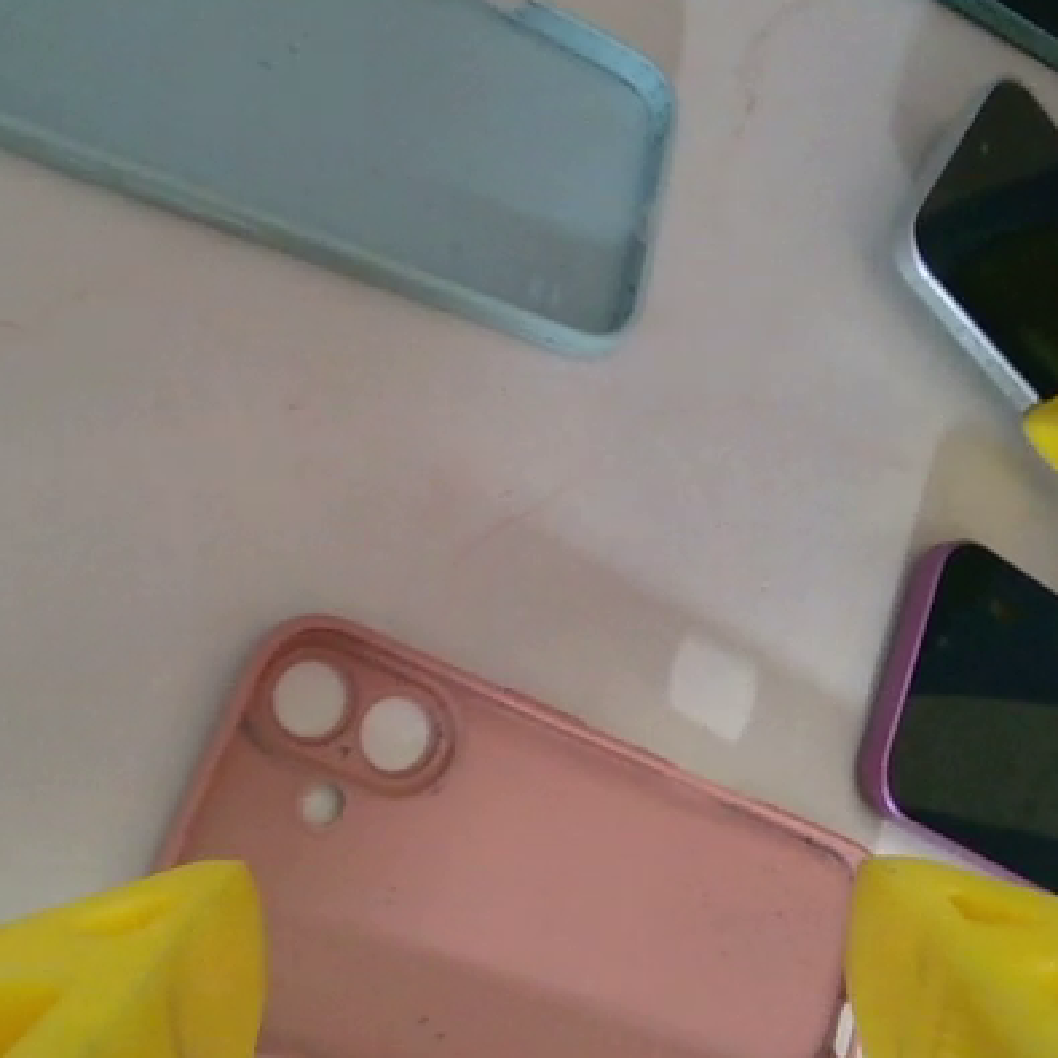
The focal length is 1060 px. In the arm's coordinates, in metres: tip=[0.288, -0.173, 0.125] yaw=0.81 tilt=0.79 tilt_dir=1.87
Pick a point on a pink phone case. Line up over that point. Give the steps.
Pink phone case: at (537, 882)
Spot straight below the gripper: (296, 836)
Gap right in the picture ≈ 0.047 m
Gap up in the picture ≈ -0.010 m
Picture right, in the arm's axes = (cos(yaw), sin(yaw)) = (cos(0.81), sin(0.81)) = (0.689, 0.724)
Picture up, in the arm's axes = (-sin(yaw), cos(yaw)) = (-0.724, 0.689)
Move = gap right × picture right + gap up × picture up = 0.047 × (0.689, 0.724) + (-0.010) × (-0.724, 0.689) = (0.040, 0.027) m
New position = tip + move = (0.288, -0.173) + (0.040, 0.027) = (0.328, -0.146) m
Distance to move = √(0.040² + 0.027²) = 0.048 m
Lined up already (within 0.02 m)? 0.048 ≥ 0.02, so no
